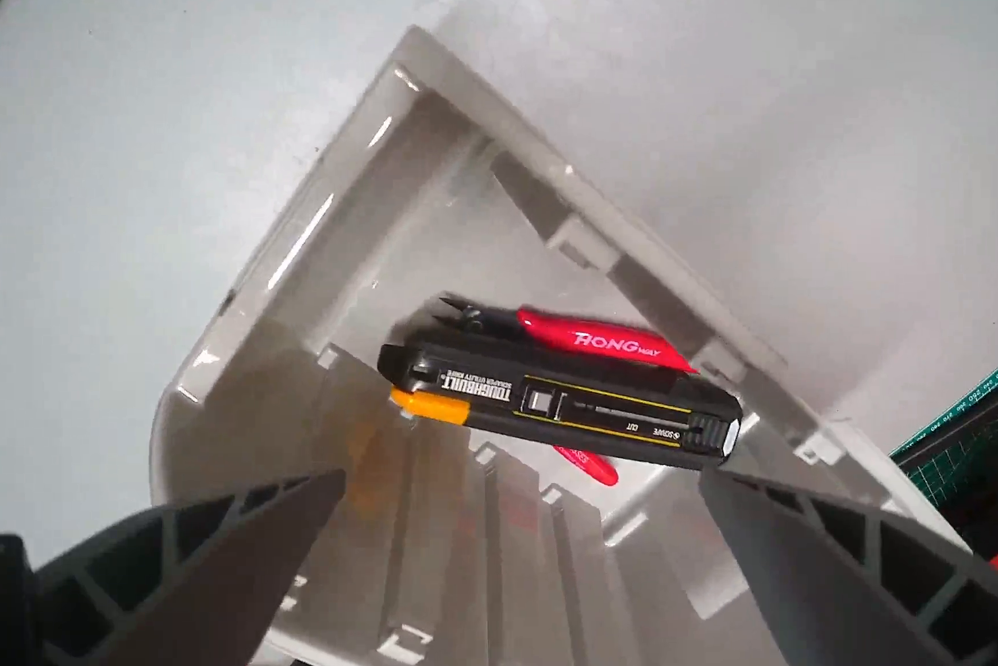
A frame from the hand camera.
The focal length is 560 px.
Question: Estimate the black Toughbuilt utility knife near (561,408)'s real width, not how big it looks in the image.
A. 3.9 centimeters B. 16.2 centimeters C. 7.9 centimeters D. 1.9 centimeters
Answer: A.

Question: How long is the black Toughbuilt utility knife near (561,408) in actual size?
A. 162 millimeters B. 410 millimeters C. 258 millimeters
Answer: A.

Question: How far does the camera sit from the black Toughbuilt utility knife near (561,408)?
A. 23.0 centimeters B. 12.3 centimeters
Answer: A.

